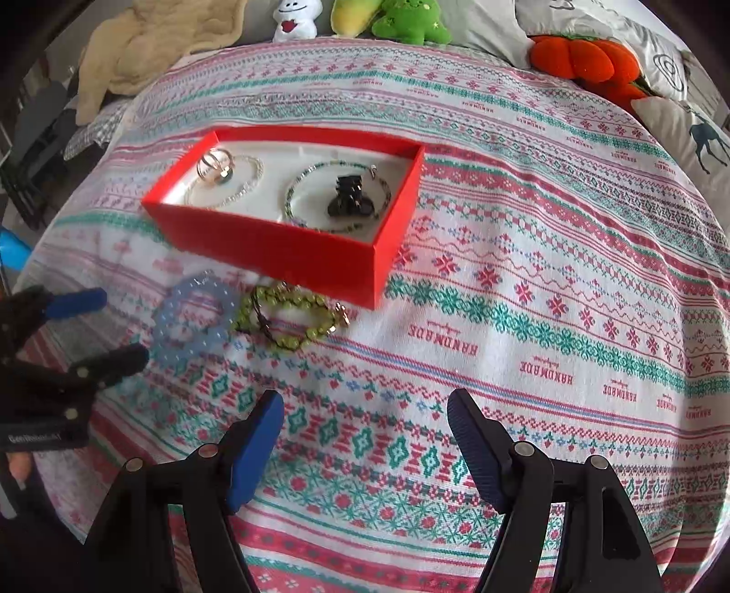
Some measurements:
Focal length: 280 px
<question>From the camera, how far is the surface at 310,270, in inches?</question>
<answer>5.8 inches</answer>
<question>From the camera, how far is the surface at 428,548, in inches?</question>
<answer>4.2 inches</answer>
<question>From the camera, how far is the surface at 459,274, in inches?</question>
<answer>6.7 inches</answer>
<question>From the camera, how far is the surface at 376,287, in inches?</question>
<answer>5.6 inches</answer>
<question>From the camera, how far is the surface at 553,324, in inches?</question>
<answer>6.2 inches</answer>
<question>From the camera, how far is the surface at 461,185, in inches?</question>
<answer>8.0 inches</answer>
